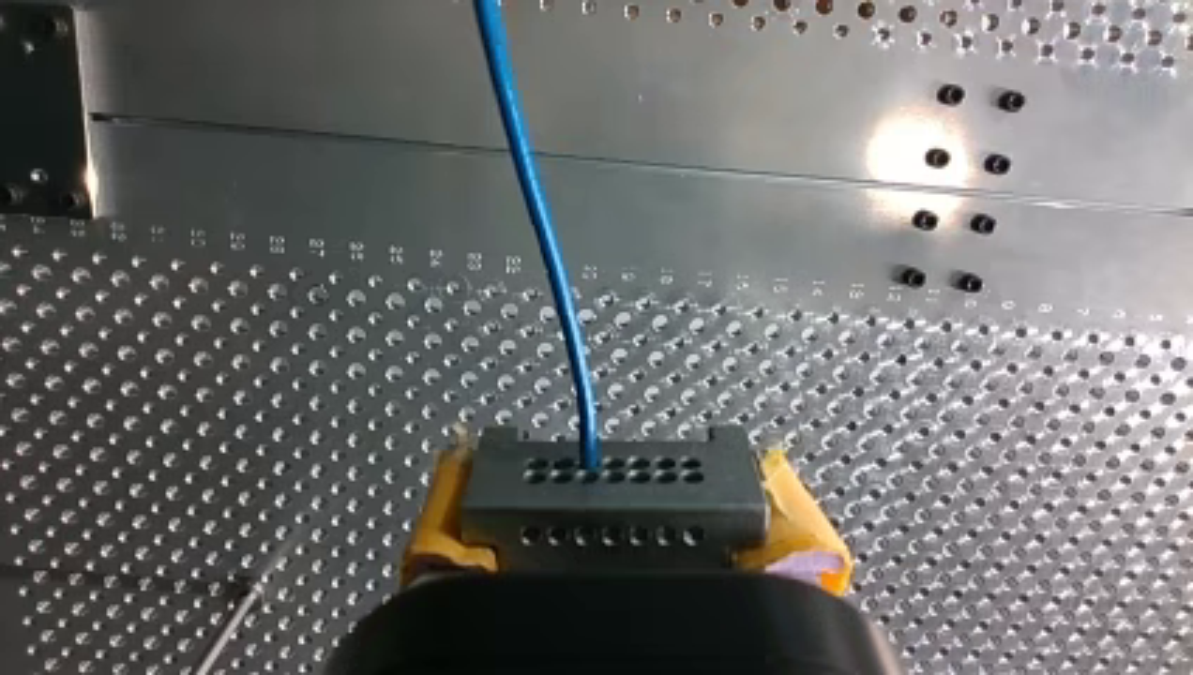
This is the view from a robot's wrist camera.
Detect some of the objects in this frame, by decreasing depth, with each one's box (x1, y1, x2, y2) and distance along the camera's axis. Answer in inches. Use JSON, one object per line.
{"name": "thin metal rod", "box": [194, 582, 264, 675], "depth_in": 19.0}
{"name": "black screw", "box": [985, 155, 1010, 174], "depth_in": 16.6}
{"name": "black screw", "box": [0, 183, 25, 208], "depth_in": 16.3}
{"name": "black metal plate", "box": [0, 3, 93, 217], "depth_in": 16.3}
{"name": "black screw", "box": [937, 84, 965, 107], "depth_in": 16.1}
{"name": "black screw", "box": [28, 14, 70, 42], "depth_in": 15.6}

